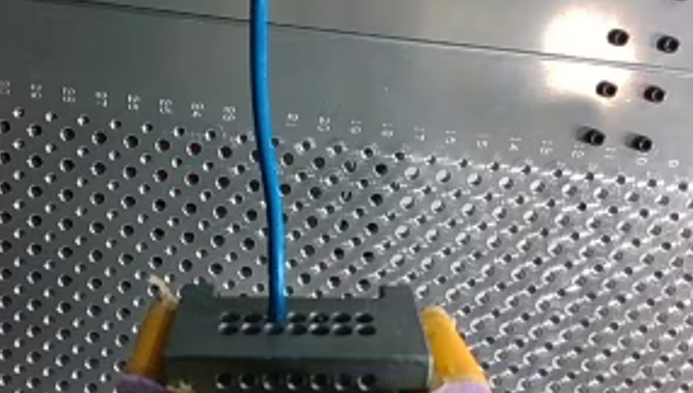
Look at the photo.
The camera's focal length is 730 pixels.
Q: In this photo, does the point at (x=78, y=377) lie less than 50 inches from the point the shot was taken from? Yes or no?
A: yes
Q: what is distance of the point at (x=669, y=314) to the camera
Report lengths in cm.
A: Estimated at 50.6 centimeters.
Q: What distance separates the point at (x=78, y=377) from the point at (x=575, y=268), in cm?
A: I get 34.8 centimeters.
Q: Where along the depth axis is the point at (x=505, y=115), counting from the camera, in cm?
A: Close to 46.2 centimeters.
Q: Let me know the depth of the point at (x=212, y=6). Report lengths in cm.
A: Looks like 43.3 centimeters.
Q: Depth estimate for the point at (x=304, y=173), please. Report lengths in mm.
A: 468 millimeters.
